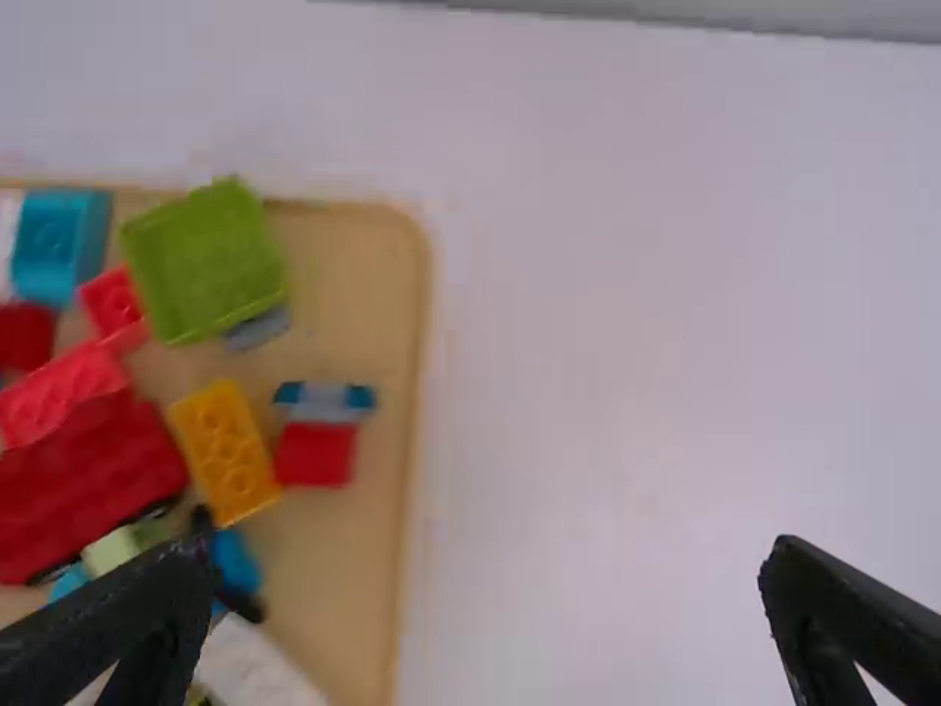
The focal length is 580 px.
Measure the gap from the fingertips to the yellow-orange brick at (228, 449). The gap is 21.6 centimetres.
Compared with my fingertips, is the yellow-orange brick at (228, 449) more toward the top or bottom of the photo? The yellow-orange brick at (228, 449) is nearer the top of the photo than the fingertips.
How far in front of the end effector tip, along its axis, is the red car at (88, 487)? Something like 13.9 centimetres.
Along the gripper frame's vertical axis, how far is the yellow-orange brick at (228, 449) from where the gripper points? It's 8.6 centimetres down in the gripper's frame.
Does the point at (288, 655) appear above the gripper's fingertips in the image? No.
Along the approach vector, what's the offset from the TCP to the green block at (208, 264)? 20.8 centimetres from the fingertips.
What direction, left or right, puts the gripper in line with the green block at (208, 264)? I'm going with left.
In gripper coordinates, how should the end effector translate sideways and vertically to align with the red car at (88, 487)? The gripper should go 18.2 centimetres left and 9.6 centimetres down.
